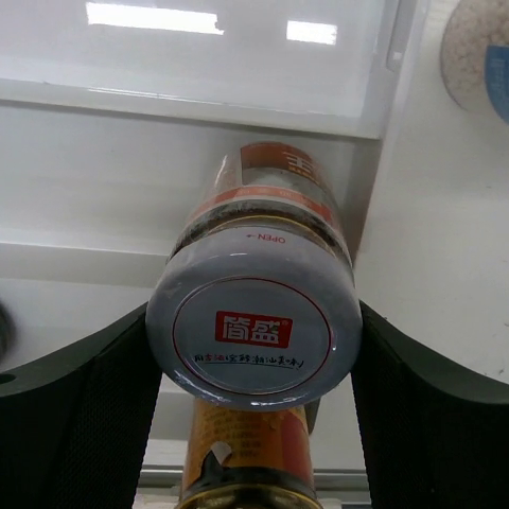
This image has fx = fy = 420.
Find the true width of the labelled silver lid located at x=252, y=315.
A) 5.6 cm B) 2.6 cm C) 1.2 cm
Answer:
A) 5.6 cm
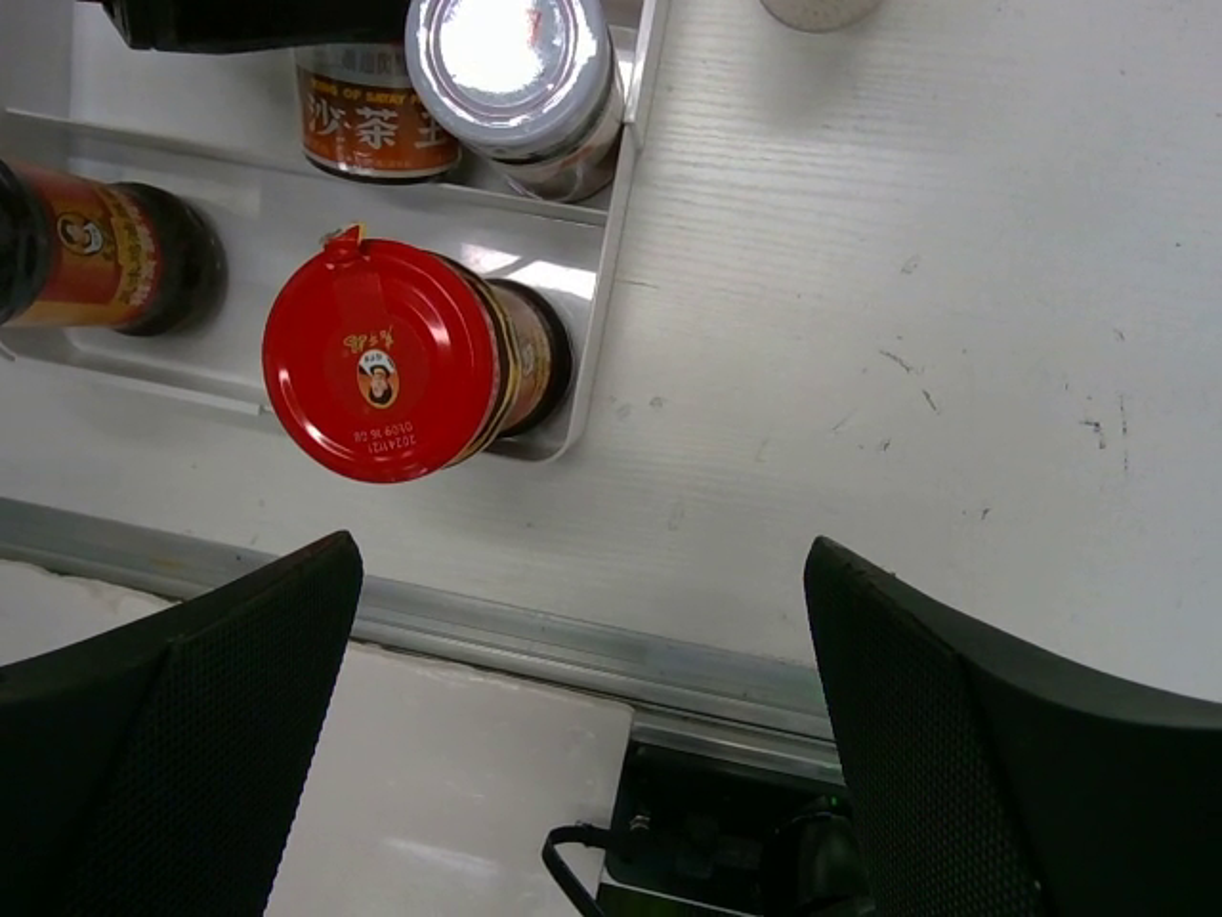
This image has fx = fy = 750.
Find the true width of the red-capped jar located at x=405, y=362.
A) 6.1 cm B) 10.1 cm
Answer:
A) 6.1 cm
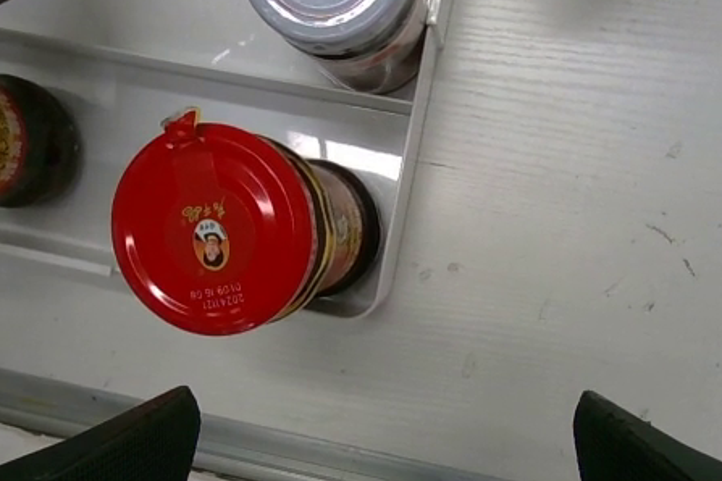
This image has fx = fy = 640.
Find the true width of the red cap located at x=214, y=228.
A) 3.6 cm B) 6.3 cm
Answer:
B) 6.3 cm
